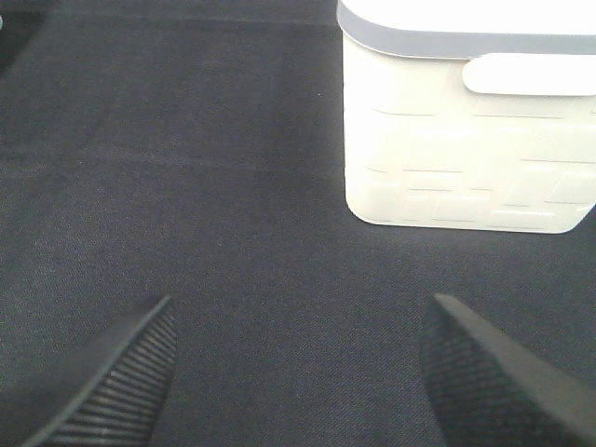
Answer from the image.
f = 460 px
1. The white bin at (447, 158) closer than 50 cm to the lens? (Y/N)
Y
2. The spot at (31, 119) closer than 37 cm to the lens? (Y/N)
N
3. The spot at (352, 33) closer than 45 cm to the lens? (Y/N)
Y
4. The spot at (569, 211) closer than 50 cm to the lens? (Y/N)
Y
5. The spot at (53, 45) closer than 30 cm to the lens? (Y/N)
N
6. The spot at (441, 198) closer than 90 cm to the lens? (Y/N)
Y
